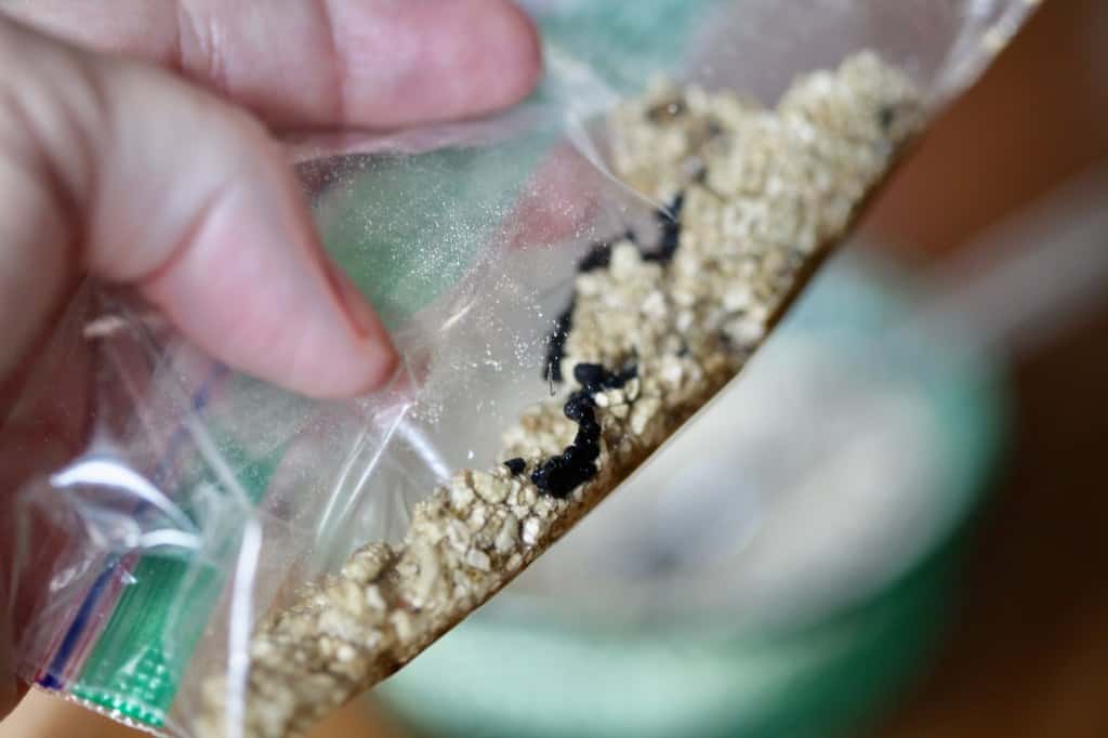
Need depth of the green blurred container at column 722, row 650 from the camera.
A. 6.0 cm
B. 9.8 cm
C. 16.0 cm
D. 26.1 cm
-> D. 26.1 cm
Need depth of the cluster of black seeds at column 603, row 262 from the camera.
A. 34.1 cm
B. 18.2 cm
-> B. 18.2 cm
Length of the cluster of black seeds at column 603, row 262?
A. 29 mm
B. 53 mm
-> A. 29 mm
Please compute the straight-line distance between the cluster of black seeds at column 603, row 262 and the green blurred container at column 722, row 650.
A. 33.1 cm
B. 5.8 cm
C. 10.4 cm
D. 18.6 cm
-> C. 10.4 cm
